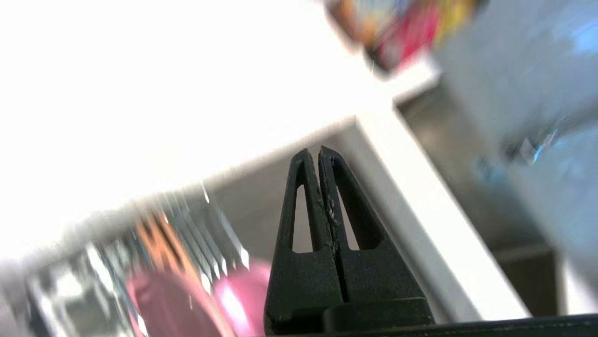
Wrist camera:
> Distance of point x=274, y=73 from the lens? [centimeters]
About 37.7 cm
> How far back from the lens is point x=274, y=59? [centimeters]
About 38.3 cm
